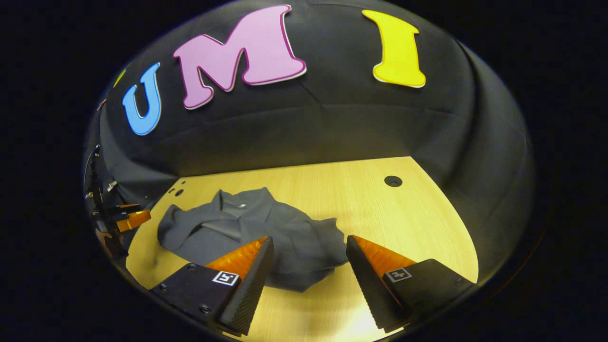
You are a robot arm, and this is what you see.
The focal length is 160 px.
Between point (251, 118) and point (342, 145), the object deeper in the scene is point (342, 145).
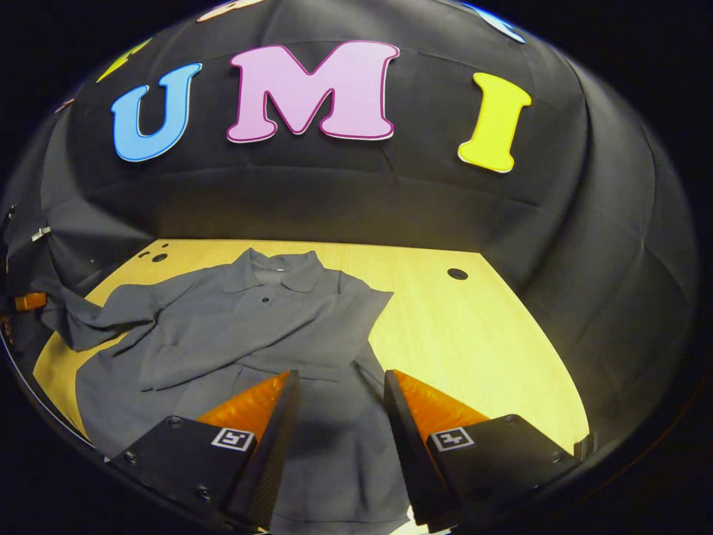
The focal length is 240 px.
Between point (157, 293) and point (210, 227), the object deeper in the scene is point (210, 227).
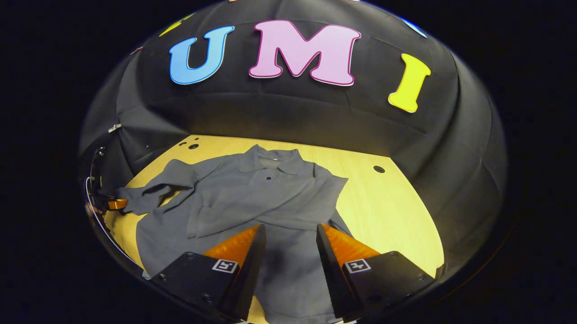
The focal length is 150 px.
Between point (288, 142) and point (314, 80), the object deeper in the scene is point (288, 142).
